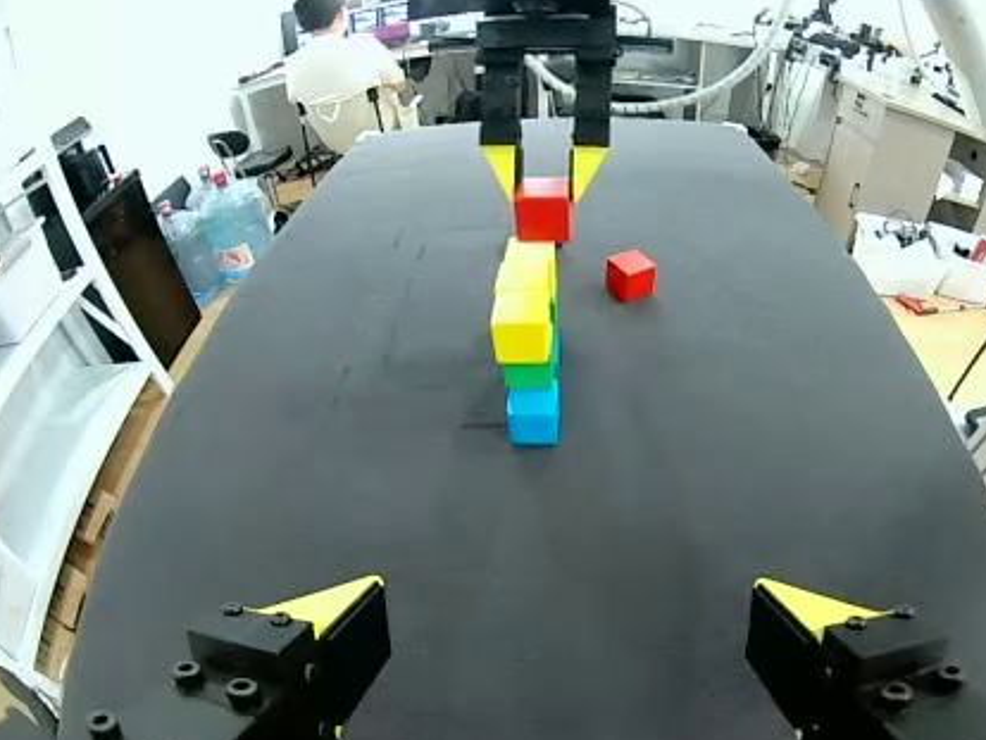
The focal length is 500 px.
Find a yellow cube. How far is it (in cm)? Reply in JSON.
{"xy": [520, 315], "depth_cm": 27.6}
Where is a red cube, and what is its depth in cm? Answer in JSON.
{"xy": [546, 212], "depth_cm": 27.4}
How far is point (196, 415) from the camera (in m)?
0.343
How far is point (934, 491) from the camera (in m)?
0.293
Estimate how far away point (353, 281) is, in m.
0.456
